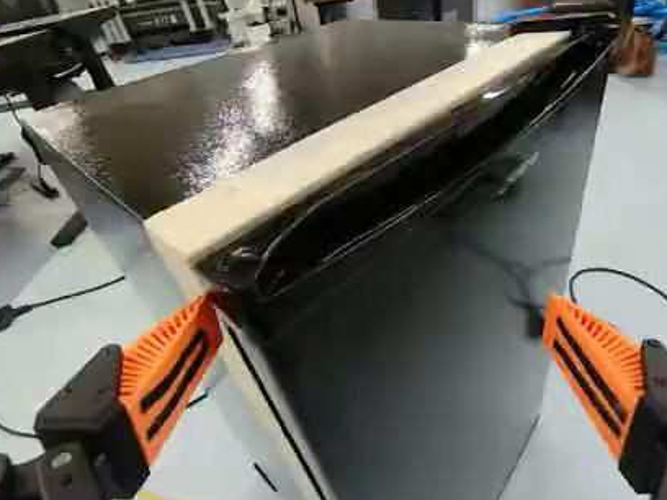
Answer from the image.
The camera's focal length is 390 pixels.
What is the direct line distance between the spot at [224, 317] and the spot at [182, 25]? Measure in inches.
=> 240.0 in
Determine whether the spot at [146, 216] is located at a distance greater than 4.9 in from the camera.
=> yes
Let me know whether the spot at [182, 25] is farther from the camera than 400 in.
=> no
